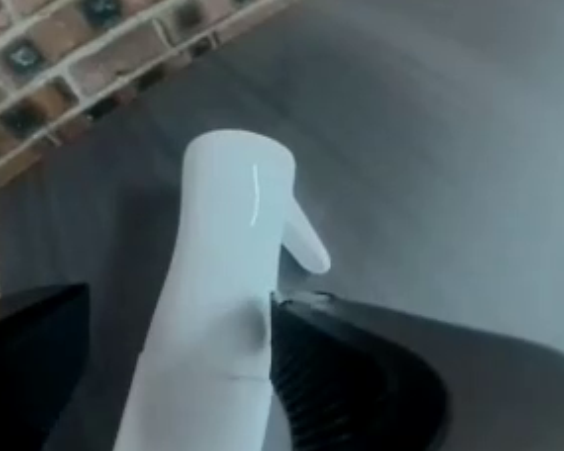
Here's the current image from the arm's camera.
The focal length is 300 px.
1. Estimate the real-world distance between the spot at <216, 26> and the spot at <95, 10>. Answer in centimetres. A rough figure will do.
15 centimetres
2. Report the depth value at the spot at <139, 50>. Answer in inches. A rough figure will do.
10 inches
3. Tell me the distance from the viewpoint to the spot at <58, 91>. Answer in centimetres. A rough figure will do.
24 centimetres
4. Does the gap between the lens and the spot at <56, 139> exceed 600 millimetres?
no
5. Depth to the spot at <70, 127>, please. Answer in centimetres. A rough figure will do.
28 centimetres
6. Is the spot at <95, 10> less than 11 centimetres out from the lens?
no
